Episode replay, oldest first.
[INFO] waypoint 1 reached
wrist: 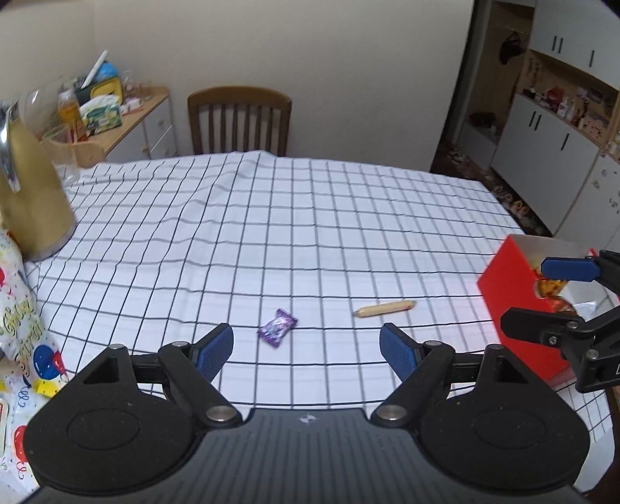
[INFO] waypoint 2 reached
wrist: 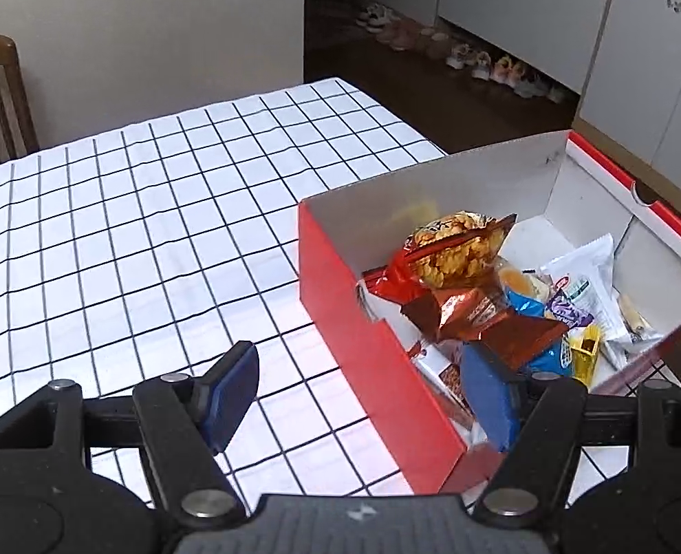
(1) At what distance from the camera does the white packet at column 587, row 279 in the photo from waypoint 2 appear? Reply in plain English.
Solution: Seen from the camera, the white packet at column 587, row 279 in the photo from waypoint 2 lies at a depth of 39.7 centimetres.
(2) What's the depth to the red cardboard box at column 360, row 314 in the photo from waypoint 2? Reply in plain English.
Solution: Looking through the camera, the red cardboard box at column 360, row 314 in the photo from waypoint 2 is about 30.1 centimetres away.
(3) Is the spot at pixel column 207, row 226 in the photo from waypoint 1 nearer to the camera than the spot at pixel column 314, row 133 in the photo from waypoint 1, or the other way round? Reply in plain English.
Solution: Comparing the spot at pixel column 314, row 133 in the photo from waypoint 1 with the spot at pixel column 207, row 226 in the photo from waypoint 1, the nearer to the camera is the spot at pixel column 207, row 226 in the photo from waypoint 1.
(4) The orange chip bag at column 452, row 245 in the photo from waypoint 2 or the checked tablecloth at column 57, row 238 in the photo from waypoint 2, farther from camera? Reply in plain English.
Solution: Of the orange chip bag at column 452, row 245 in the photo from waypoint 2 and the checked tablecloth at column 57, row 238 in the photo from waypoint 2, the camera is farther from the checked tablecloth.
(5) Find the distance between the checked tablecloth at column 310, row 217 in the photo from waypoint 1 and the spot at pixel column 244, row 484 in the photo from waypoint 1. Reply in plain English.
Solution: The distance of the checked tablecloth at column 310, row 217 in the photo from waypoint 1 from the spot at pixel column 244, row 484 in the photo from waypoint 1 is about 44.2 centimetres.
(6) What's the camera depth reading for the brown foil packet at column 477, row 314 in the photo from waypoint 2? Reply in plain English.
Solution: The estimated depth of the brown foil packet at column 477, row 314 in the photo from waypoint 2 from the camera is 31.4 centimetres.
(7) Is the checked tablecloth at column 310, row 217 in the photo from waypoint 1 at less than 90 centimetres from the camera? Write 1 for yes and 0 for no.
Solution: 1
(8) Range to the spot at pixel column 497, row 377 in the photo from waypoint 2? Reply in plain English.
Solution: The z-distance from the camera to the spot at pixel column 497, row 377 in the photo from waypoint 2 is 11.2 centimetres.
